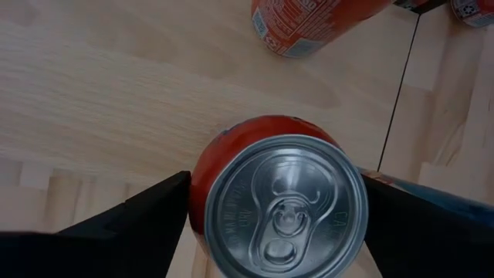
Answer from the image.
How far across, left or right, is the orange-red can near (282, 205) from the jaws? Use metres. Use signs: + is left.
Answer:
-0.001
